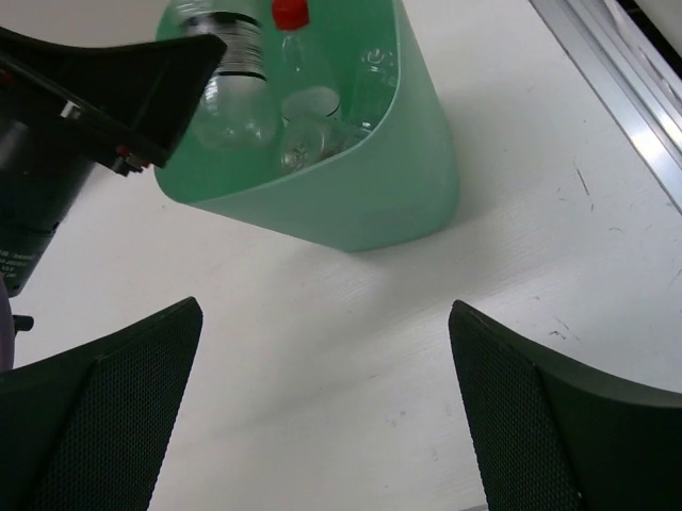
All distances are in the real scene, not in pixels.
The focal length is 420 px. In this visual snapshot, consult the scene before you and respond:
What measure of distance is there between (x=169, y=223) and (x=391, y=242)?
1.279 ft

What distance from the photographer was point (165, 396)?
4.77 inches

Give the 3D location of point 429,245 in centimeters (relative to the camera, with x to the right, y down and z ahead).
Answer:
(10.2, -1.9, 48.3)

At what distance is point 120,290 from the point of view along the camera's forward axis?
0.70m

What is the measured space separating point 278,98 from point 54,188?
0.812ft

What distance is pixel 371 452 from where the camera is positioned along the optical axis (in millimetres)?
472

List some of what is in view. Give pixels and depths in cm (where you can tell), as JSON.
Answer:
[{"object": "bin", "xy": [362, 202], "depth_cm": 33.5}, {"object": "red cap", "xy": [290, 15]}, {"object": "metal rail", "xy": [618, 75], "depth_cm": 42.7}, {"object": "dark-label bottle", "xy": [229, 48]}]

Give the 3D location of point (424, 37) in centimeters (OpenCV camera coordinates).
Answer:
(10.6, -28.7, 52.9)

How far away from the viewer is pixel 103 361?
0.09m

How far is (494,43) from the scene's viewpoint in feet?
1.60

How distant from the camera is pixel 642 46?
0.42 meters

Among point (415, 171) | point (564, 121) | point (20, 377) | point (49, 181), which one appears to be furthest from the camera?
point (564, 121)

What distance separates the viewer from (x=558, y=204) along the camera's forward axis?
0.43m

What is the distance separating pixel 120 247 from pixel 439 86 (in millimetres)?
574

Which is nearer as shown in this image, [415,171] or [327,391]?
[415,171]

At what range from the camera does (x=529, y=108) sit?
46.0 centimetres

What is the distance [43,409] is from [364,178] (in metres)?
0.24
